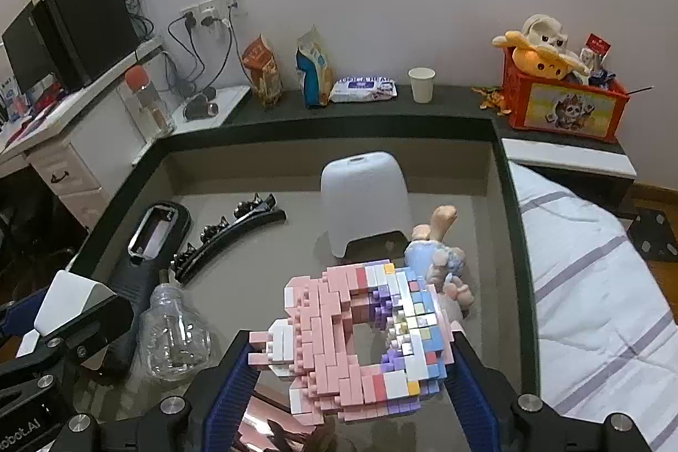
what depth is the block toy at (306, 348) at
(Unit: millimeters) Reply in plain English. The distance from the camera to the block toy at (306, 348) is 94 millimeters.
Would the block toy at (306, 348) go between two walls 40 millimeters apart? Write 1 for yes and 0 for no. 0
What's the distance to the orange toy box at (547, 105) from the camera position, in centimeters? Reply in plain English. Measured from the camera, the orange toy box at (547, 105) is 69.4 centimeters away.
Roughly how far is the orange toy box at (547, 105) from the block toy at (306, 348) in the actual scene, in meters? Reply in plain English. The distance of the orange toy box at (547, 105) from the block toy at (306, 348) is about 0.879 meters.
